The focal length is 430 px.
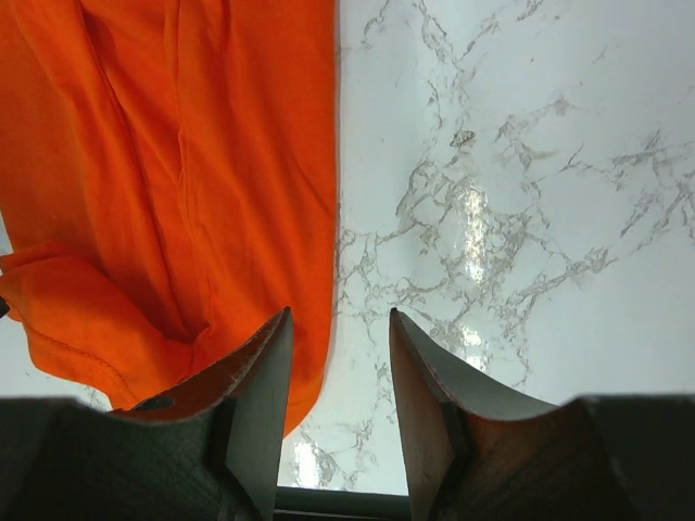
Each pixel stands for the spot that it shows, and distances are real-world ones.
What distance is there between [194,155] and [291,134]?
54 millimetres

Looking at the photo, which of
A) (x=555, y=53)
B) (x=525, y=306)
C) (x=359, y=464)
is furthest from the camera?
(x=359, y=464)

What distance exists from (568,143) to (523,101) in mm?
32

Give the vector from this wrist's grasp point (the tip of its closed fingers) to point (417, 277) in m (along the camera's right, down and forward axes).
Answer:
(0.044, -0.012, 0.096)

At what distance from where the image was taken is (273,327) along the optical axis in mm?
125

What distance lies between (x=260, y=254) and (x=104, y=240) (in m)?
0.100

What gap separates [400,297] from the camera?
0.250 m

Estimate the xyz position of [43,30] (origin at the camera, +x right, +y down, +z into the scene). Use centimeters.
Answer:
(-16.2, -12.4, 22.7)

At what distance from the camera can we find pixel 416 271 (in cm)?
24.5

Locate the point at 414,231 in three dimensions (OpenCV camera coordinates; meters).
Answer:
(0.039, -0.017, 0.239)

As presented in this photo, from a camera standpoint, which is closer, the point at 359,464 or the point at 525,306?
the point at 525,306

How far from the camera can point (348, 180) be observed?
239mm

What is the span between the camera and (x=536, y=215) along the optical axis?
22.7 centimetres

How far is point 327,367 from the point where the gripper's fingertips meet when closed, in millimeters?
129

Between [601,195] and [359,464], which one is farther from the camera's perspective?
[359,464]

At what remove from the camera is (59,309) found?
228 millimetres

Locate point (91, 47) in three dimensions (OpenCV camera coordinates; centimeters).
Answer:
(-13.7, -11.6, 22.8)

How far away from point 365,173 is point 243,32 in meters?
0.096

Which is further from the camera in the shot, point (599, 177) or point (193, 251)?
point (193, 251)

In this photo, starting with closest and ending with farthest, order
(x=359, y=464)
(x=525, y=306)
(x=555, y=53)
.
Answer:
(x=555, y=53) → (x=525, y=306) → (x=359, y=464)

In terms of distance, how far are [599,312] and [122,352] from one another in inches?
10.45

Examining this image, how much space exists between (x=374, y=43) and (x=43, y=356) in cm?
24.6

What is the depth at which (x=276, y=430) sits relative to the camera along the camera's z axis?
0.366 feet

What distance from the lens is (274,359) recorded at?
0.107 m

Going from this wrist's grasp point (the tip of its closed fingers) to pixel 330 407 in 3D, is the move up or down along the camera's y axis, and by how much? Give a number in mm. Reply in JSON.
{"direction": "down", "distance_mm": 74}

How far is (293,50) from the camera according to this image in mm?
219

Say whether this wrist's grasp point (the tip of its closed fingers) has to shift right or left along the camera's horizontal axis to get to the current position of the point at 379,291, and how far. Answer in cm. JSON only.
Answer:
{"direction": "right", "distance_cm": 2.2}
